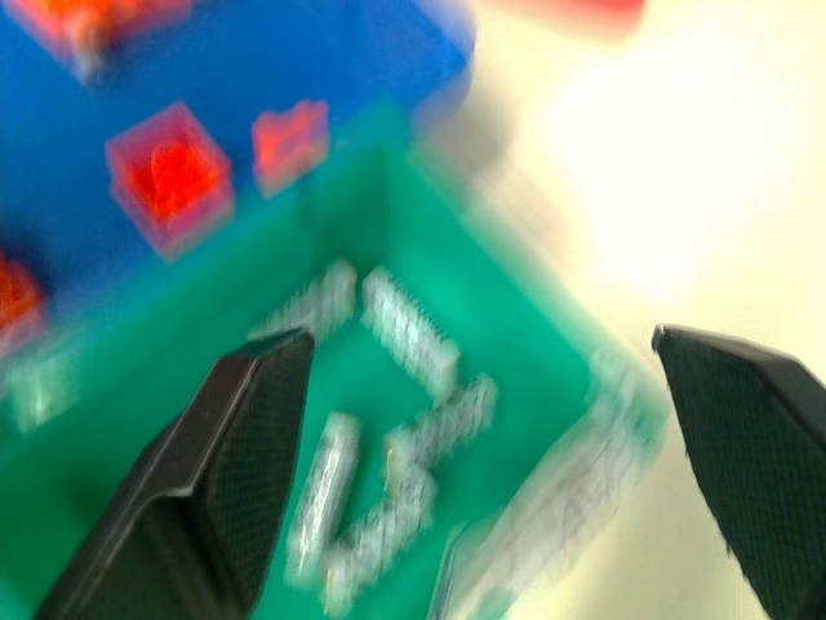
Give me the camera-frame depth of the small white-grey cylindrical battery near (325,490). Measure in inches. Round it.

7 inches.

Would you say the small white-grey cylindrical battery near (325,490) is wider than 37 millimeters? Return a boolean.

False

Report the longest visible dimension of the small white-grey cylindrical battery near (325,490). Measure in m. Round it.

0.06 meters.

